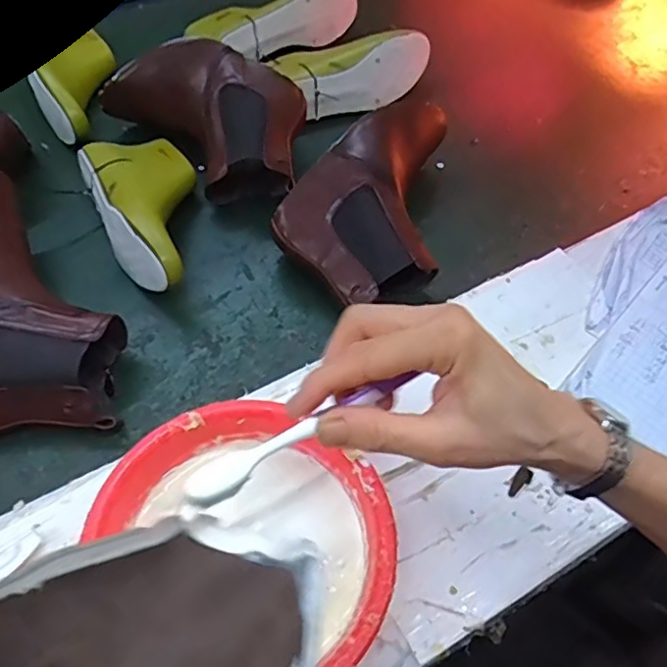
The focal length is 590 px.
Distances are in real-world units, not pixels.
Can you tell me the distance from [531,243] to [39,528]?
0.552 meters

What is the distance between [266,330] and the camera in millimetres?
588

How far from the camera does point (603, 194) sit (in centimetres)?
71.7

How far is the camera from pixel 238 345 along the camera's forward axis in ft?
1.901

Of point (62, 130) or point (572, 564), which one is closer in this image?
point (572, 564)

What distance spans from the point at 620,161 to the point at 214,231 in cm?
51.6

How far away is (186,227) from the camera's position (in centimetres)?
68.1

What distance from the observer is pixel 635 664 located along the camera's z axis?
1.516 ft

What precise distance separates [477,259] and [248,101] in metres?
0.302

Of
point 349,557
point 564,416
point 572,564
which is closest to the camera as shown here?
point 564,416

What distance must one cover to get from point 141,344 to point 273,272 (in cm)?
15.5

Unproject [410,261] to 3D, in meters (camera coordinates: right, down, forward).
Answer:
(0.075, -0.070, 0.574)

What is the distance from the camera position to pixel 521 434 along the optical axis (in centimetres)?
28.7

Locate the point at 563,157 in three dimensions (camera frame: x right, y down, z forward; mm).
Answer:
(301, -230, 773)

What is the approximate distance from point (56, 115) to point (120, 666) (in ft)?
2.278

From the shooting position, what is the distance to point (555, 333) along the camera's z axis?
55.4 cm

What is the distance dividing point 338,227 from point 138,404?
0.826ft

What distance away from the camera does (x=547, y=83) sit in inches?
35.72

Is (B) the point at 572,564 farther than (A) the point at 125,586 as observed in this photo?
Yes

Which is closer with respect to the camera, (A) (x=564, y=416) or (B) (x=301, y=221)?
(A) (x=564, y=416)

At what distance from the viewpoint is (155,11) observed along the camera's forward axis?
97.5cm

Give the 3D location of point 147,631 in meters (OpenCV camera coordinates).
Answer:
(-0.078, 0.125, 0.248)

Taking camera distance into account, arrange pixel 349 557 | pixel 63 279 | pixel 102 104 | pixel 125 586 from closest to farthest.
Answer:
pixel 125 586, pixel 349 557, pixel 63 279, pixel 102 104
